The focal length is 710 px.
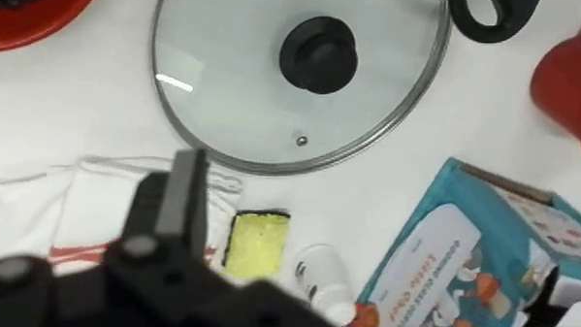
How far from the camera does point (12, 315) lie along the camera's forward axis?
9.8 cm

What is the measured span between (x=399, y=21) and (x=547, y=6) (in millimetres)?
143

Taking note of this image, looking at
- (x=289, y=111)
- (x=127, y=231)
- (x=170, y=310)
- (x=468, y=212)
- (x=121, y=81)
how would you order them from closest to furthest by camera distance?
(x=170, y=310), (x=127, y=231), (x=121, y=81), (x=289, y=111), (x=468, y=212)

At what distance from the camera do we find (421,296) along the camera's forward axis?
2.226ft

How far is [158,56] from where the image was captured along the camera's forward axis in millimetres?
518

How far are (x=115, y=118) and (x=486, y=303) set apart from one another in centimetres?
33.8

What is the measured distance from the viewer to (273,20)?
0.530 m

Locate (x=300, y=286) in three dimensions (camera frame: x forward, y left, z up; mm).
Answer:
(687, -9, -115)

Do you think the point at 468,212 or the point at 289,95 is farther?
the point at 468,212

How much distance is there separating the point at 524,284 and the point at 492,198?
0.309 ft

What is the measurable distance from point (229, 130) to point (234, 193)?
0.066 meters

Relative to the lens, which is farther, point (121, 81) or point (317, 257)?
point (317, 257)

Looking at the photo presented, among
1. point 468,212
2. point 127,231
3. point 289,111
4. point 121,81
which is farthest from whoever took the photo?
point 468,212

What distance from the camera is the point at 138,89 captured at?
0.530 m

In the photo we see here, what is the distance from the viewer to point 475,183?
2.181 ft

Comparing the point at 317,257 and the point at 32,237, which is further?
the point at 317,257

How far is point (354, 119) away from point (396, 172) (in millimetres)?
84

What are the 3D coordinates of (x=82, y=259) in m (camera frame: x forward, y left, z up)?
(0.588, 0.170, -0.078)

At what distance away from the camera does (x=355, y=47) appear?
51.6cm

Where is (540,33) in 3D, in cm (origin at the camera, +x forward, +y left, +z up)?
(62.9, -22.1, 11.5)

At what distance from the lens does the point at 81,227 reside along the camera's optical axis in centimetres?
57.3

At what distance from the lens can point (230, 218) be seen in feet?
2.036

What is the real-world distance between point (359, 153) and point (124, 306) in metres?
0.535
